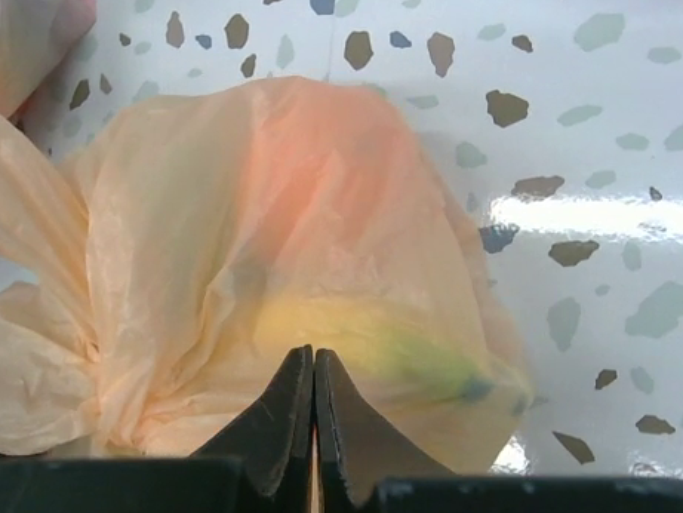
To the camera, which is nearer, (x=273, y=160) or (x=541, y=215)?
(x=273, y=160)

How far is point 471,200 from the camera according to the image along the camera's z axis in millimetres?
264

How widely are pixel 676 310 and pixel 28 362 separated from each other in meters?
0.250

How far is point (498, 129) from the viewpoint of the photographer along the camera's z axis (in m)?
0.262

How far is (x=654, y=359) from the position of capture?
233 millimetres

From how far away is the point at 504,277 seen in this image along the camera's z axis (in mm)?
256

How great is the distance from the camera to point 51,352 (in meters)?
0.209

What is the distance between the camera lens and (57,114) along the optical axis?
0.356 metres

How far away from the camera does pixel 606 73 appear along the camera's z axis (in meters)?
0.248

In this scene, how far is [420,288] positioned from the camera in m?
0.192

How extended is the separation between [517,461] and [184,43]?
274 millimetres

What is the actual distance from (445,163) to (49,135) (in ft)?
0.809

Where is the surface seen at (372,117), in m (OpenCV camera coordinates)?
(0.011, -0.051, 0.221)

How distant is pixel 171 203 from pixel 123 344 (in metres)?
0.050

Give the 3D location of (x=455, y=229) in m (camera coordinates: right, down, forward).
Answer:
(0.051, -0.012, 0.265)

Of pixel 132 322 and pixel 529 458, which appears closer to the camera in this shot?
pixel 132 322

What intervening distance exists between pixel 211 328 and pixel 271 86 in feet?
0.300

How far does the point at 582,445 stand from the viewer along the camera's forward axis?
0.785 feet

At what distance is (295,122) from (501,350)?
13.1 centimetres

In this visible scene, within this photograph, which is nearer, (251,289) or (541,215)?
(251,289)

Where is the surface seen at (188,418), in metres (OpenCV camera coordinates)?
(-0.051, 0.054, 0.189)
